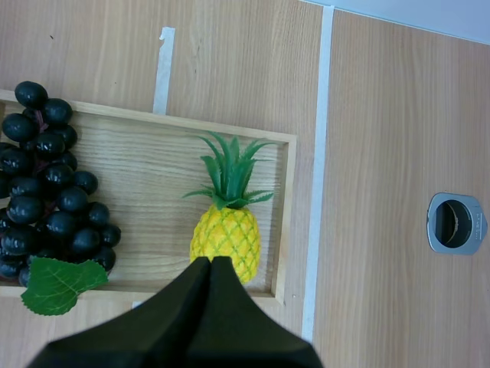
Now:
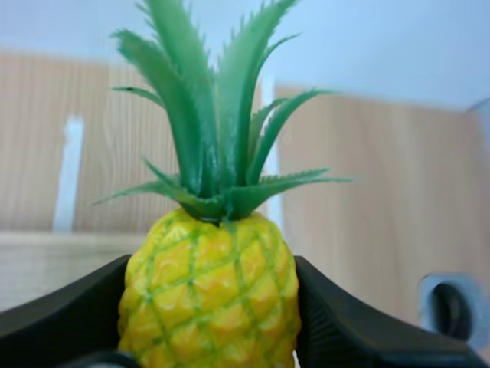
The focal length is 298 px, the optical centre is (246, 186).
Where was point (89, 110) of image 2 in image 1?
[178, 18]
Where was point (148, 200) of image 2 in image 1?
[223, 99]
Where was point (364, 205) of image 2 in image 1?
[396, 126]
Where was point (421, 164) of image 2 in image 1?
[455, 96]
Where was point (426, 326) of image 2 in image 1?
[428, 227]
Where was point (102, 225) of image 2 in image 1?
[188, 114]
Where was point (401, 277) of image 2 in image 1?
[416, 188]
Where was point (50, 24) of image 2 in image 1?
out of view
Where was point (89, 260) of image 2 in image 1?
[180, 138]
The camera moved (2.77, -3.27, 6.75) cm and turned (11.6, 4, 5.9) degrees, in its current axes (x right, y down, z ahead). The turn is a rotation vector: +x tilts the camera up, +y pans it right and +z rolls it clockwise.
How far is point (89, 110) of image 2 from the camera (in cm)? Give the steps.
In image 1: (178, 18)
Lens distortion: small
With the camera's turn undone = (178, 18) rotated by (-11.6, -4, -5.9) degrees = (149, 96)
Parallax in x = 149 - 89 = 60 px
Pixels from centre = 149 - 246 = -97 px
Depth = (focal length * move right - pixels from centre * move ahead) / parallax = (298 * 2.77 - (-97) * 6.75) / 60 = (825.46 - (-654.75)) / 60 = 1480.21 / 60 = 24.7 cm
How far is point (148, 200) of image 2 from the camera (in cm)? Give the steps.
In image 1: (223, 99)
Lens distortion: small
With the camera's turn undone = (223, 99) rotated by (-11.6, -4, -5.9) degrees = (198, 165)
Parallax in x = 198 - 148 = 50 px
Pixels from centre = 198 - 246 = -48 px
Depth = (focal length * move right - pixels from centre * move ahead) / parallax = (298 * 2.77 - (-48) * 6.75) / 50 = (825.46 - (-324)) / 50 = 1149.46 / 50 = 23.0 cm
